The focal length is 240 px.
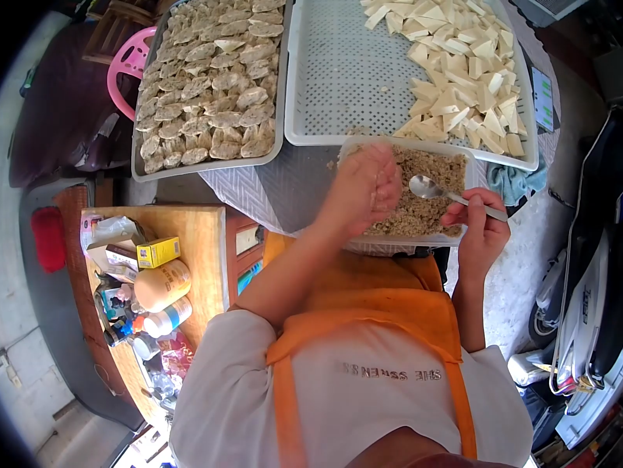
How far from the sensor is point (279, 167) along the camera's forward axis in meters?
0.395

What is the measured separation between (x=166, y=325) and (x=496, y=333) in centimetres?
167.2

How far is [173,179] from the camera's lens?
48.68 inches

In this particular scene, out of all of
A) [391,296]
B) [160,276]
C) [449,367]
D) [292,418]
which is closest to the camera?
[292,418]

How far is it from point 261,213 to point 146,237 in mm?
375

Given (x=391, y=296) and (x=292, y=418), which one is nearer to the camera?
(x=292, y=418)

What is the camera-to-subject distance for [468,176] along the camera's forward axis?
29.1cm

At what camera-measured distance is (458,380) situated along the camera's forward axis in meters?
0.170

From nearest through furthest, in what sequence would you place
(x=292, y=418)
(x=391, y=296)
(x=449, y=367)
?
(x=292, y=418) < (x=449, y=367) < (x=391, y=296)

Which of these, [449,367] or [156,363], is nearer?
[449,367]

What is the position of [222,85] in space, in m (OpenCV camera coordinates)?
(-0.154, -0.248, 0.324)

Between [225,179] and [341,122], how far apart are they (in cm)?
22.5

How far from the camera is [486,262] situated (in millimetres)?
232

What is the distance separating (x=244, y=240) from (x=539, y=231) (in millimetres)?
1565

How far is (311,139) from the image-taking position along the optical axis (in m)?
0.345

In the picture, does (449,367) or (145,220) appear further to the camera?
(145,220)

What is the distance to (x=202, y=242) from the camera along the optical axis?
0.587m

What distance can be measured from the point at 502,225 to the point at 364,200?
167 mm

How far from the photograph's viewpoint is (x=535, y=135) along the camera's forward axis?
27.1cm

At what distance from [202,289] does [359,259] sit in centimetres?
45.1

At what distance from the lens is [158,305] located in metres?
0.478

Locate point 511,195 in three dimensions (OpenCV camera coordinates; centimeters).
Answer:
(37.6, -8.1, 33.2)

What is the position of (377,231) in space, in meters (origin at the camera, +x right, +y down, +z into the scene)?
(0.095, -0.004, 0.340)
